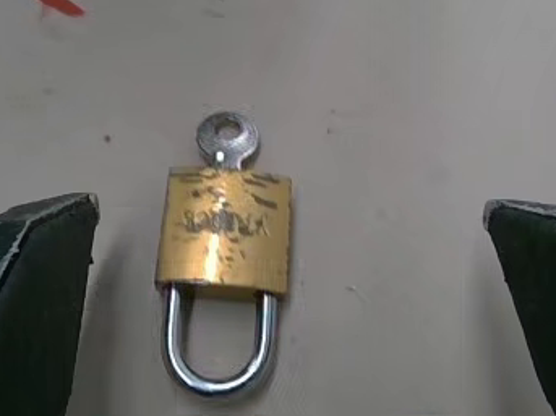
(1) Please give distance of pixel 49,275 from pixel 328,146. Answer in inches.
Solution: Roughly 2.8 inches.
(2) Please give distance of pixel 132,272 from pixel 430,167. Answer in inches.
Solution: Roughly 2.5 inches.
(3) Please give distance of pixel 99,106 from pixel 68,59. Answer in inches.
Solution: Roughly 0.6 inches.
(4) Estimate depth: pixel 132,272. Answer in inches.
Solution: Looks like 4.7 inches.
(5) From this vantage point, how far off is pixel 430,167, in inches?
Solution: It's 5.4 inches away.
